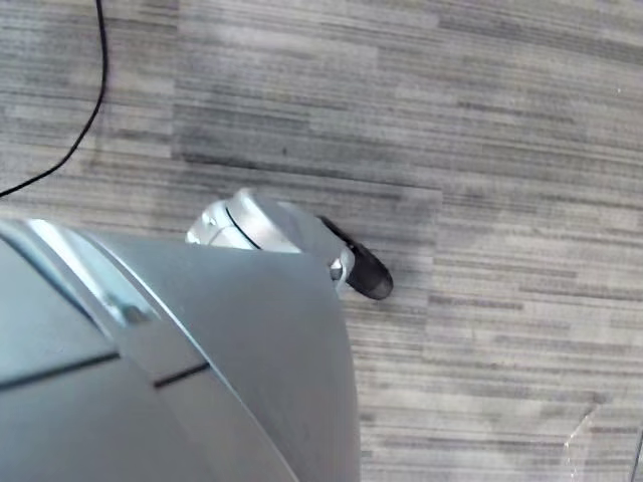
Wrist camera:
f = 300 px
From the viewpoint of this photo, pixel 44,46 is 19 inches away.
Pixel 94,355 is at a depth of 3 inches.
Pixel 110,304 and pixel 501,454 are 30 inches apart.
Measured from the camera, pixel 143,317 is 3 inches away.
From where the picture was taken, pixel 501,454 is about 24 inches away.
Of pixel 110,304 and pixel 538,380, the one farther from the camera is pixel 538,380.
